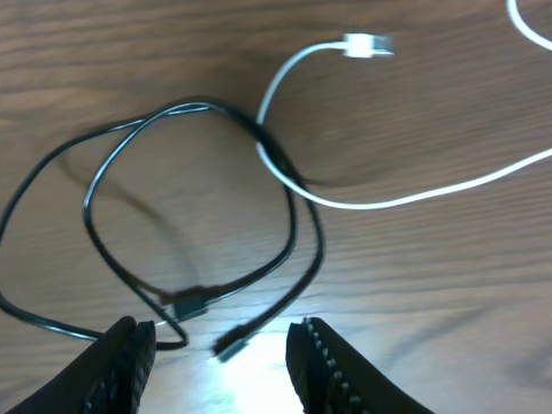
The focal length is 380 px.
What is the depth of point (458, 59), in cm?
23.3
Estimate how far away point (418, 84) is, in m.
0.236
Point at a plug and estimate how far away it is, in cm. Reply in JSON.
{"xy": [368, 46], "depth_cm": 23.8}
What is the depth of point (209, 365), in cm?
25.0
